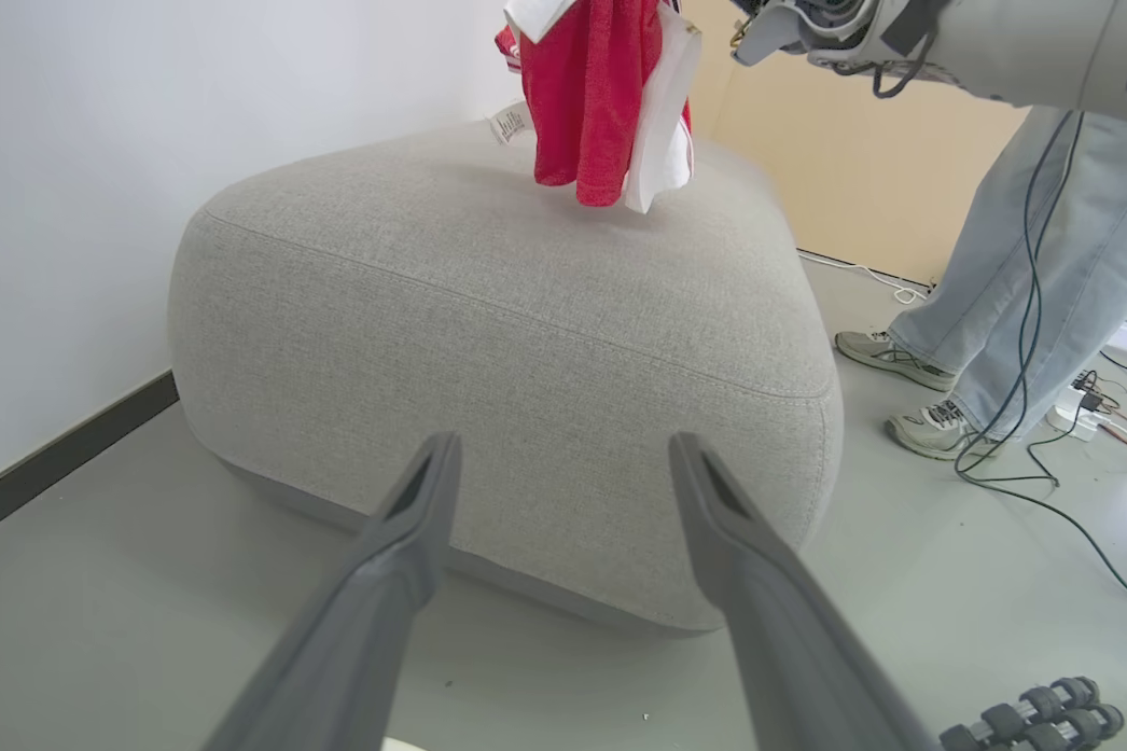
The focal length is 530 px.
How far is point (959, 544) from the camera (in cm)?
78.2
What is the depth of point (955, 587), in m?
0.707
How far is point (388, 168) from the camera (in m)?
0.458
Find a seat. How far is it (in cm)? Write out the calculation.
Position in the image: (490, 281)
Endpoints: (171, 281), (842, 423)
Size in pixels = sqrt((842 - 171)^2 + (423 - 281)^2) = 686 px
Actual size ≈ 51.5 cm
Depth = focal length * actual size / size in pixels = 530 * 51.5 / 686 = 39.8 cm
